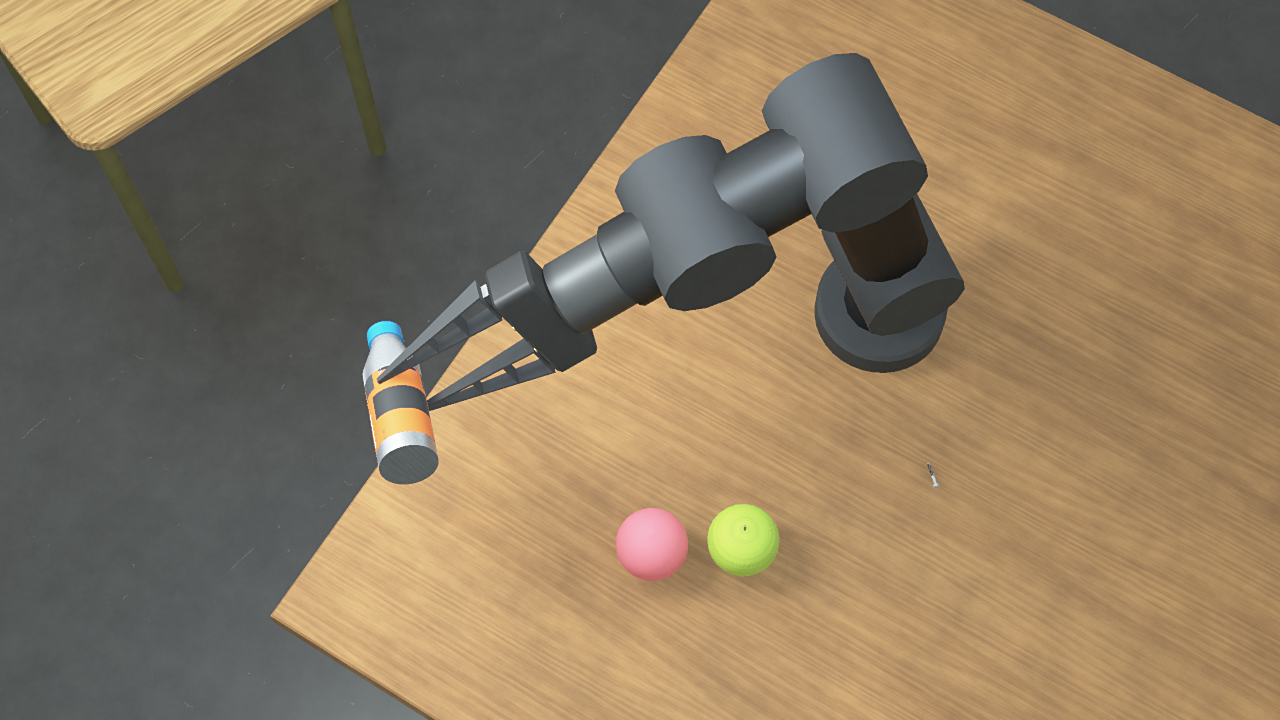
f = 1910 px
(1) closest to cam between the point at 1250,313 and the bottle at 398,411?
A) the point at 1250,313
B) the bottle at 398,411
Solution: B)
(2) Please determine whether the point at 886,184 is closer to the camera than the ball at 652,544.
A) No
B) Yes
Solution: B)
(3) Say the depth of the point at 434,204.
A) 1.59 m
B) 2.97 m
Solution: B)
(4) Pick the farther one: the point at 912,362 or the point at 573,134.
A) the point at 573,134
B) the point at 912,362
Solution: A)
